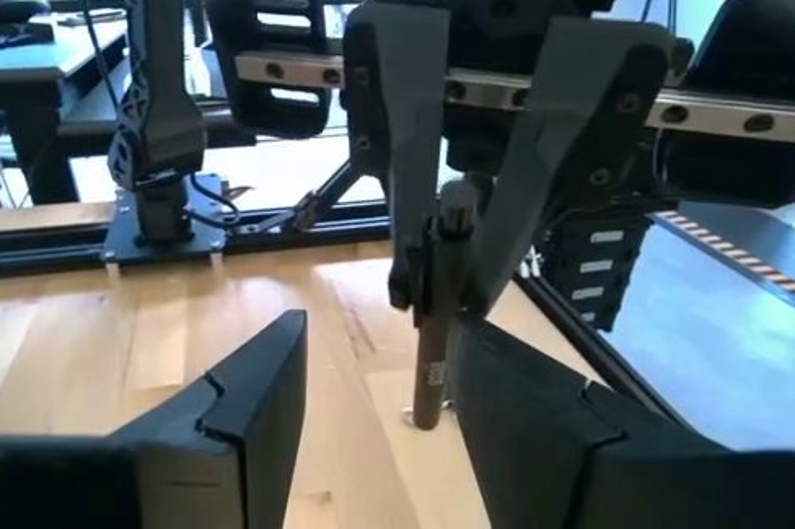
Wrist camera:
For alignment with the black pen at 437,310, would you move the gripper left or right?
For the black pen at 437,310, it's right.
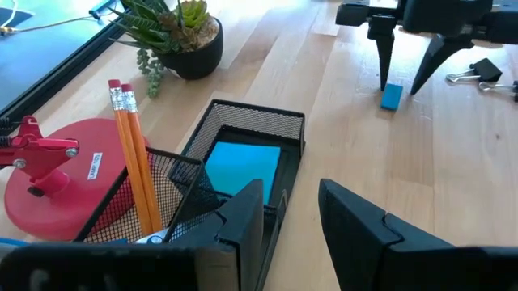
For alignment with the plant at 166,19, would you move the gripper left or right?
For the plant at 166,19, it's left.
